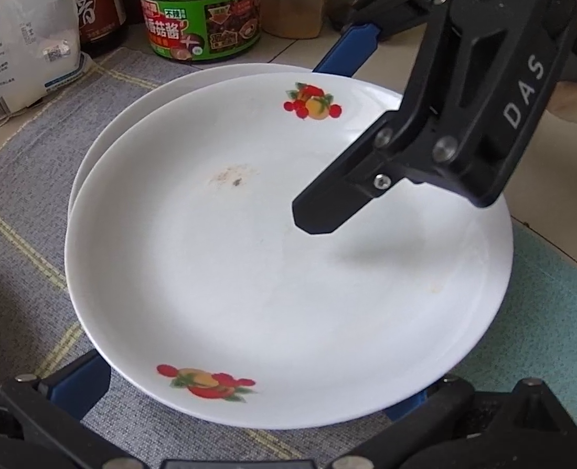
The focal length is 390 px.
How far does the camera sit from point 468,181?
0.081m

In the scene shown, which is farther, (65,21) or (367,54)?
(65,21)

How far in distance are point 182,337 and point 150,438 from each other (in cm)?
5.5

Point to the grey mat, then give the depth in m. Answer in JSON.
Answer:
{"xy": [22, 202], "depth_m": 0.202}

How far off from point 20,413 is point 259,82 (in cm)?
18.2

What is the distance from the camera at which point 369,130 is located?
4.45 inches

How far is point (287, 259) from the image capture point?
167 mm

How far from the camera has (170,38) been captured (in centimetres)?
26.1

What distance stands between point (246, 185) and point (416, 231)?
0.267 feet

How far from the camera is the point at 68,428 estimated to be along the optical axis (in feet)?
0.208

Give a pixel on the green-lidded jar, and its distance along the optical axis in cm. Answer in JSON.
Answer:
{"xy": [201, 3], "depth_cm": 23.5}

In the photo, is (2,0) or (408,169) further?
(2,0)

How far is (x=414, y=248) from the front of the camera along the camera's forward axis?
16.5cm

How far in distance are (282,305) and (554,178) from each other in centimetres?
24.0

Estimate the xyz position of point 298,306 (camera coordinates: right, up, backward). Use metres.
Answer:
(0.004, -0.029, -0.154)

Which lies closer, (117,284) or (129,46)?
(117,284)

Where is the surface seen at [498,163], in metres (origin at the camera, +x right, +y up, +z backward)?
(0.049, 0.017, -0.081)

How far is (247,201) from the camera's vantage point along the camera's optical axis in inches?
7.09

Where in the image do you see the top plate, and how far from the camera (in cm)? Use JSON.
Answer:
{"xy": [285, 276], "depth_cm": 16.2}

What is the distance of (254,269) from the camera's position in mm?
162
